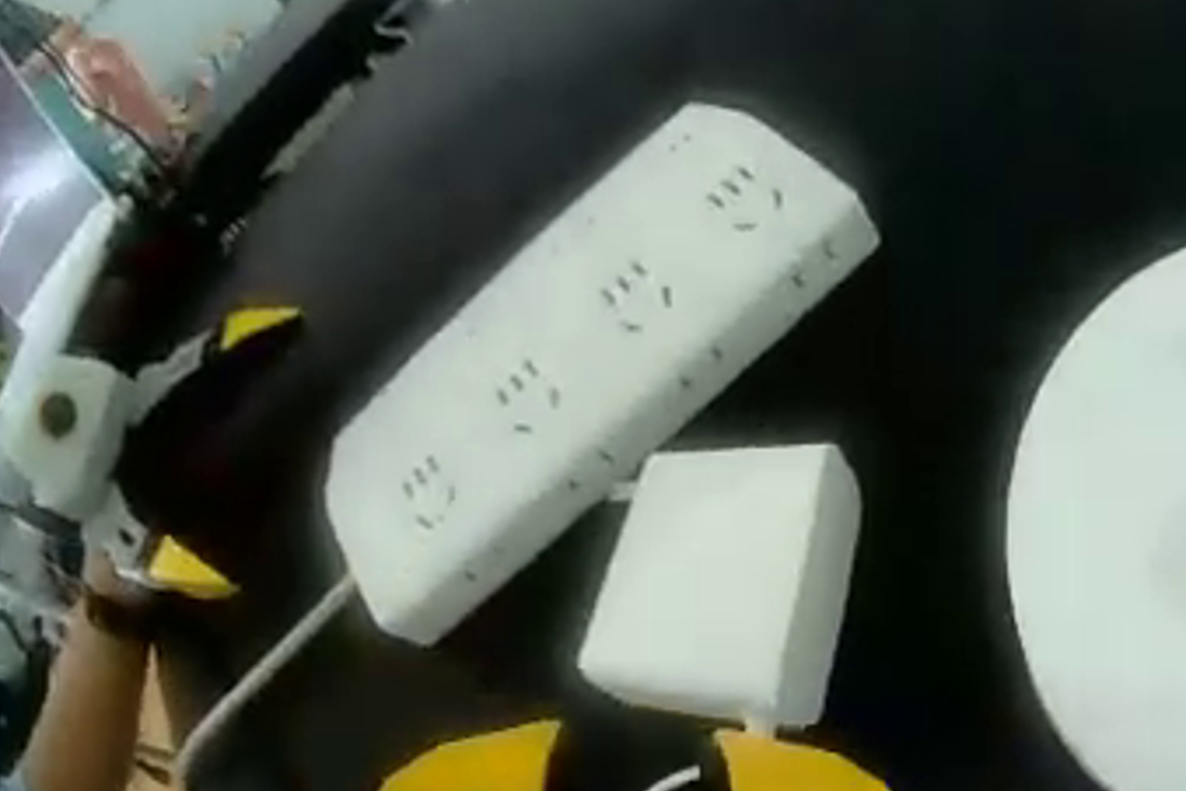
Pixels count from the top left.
### Which is closer: the plug at (729, 579), the power strip at (599, 348)? Answer in JSON.
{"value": "plug"}

### For my lab report, what is the width of the plug at (729, 579) in meters? Round it. Answer in JSON.
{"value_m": 0.05}

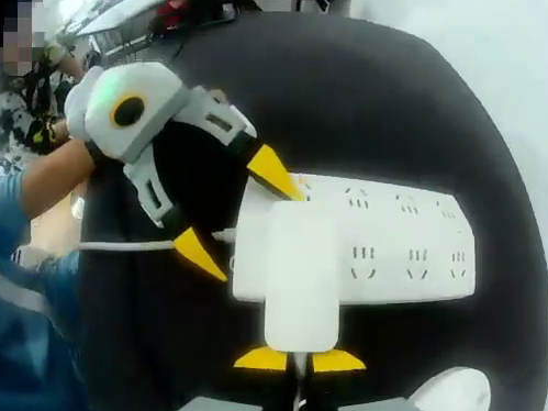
### Which is closer: the white power strip at (407, 246), the white block-shaped lamp plug at (299, 268)? Answer in JSON.
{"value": "white block-shaped lamp plug"}

### For my lab report, what is the width of the white block-shaped lamp plug at (299, 268) in meters? Round it. Answer in JSON.
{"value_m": 0.03}

